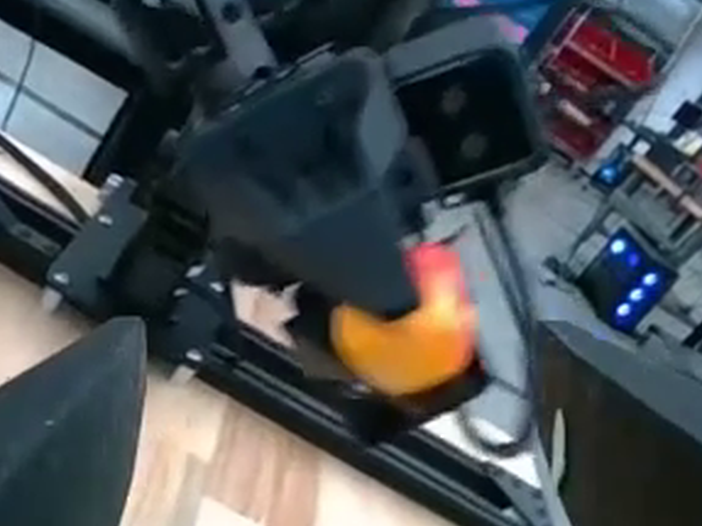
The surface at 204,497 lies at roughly 48.8 centimeters from the camera.
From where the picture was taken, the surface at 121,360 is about 9.0 centimeters away.
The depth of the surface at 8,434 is 6.8 centimeters.
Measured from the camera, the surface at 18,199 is 57.8 centimeters away.
